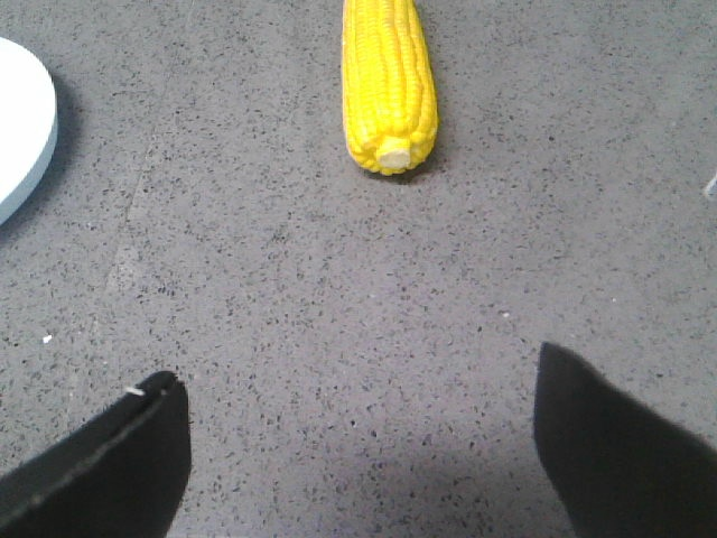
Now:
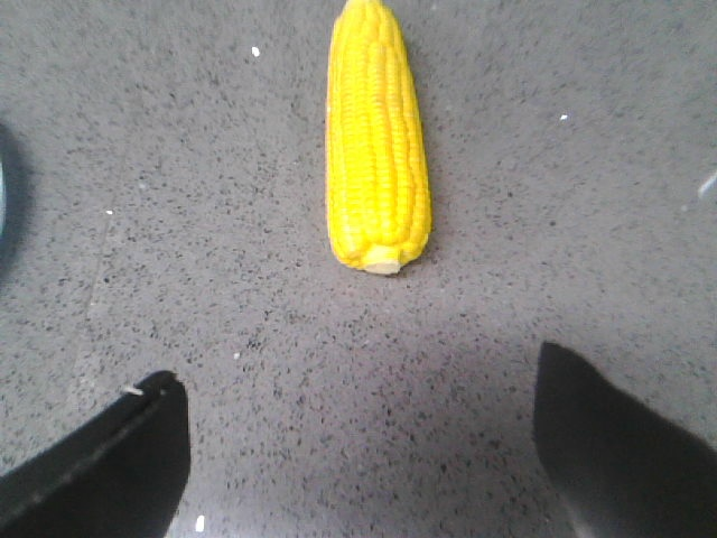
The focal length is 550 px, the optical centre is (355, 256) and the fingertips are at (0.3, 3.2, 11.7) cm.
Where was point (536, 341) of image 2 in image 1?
[540, 231]
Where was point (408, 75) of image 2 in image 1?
[413, 9]
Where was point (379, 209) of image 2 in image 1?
[390, 101]
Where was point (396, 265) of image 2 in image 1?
[406, 156]
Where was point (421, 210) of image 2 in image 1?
[428, 104]
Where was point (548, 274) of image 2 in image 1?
[549, 177]
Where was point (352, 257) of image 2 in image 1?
[367, 148]
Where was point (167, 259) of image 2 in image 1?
[200, 173]
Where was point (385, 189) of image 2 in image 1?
[395, 86]
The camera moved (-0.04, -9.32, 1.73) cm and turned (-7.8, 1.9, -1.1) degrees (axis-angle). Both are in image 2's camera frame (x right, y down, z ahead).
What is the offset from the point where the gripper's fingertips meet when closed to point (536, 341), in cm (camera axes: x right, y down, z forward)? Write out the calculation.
In image 1: (540, 231)
Lens distortion: small
Corrected for the turn = (540, 231) rotated by (7.8, -1.9, 1.1) degrees = (524, 159)
Shift in y = 159 − 341 = -182 px
Pixels from centre = 159 − 256 = -97 px
Depth = (focal length × move down − pixels from centre × move ahead) / shift = (550 × (-9.32) − (-97) × 1.73) / (-182) = (-5126 − (-167.81)) / (-182) = -4958.19 / (-182) = 27.2 cm
Right of the camera = (x − centre x) × depth / focal length = (536 − 355) × 27.2 / 550 = 9.0 cm
Down from the camera = (y − centre y) × depth / focal length = (341 − 256) × 27.2 / 550 = 4.2 cm
Offset = (right, down, depth) − fingertips = (9.0, 4.2, 27.2) − (0.3, 3.2, 11.7) = (8.7, 1.0, 15.5) cm
If I closed now, would that point be between the fingertips? no
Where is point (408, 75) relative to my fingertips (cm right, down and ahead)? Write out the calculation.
In image 1: (413, 9)
Lens distortion: small
Corrected for the turn = (413, 9) rotated by (7.8, -1.9, 1.1) degrees = (404, -85)
Shift in y = -85 − 75 = -160 px
Pixels from centre = -85 − 256 = -341 px
Depth = (focal length × move down − pixels from centre × move ahead) / shift = (550 × (-9.32) − (-341) × 1.73) / (-160) = (-5126 − (-589.93)) / (-160) = -4536.07 / (-160) = 28.4 cm
Right of the camera ≈ 2.7 cm
Down from the camera ≈ -9.2 cm
Offset = (right, down, depth) − fingertips = (2.7, -9.2, 28.4) − (0.3, 3.2, 11.7) = (2.4, -12.4, 16.7) cm
If I closed now, would that point be between the fingertips? no
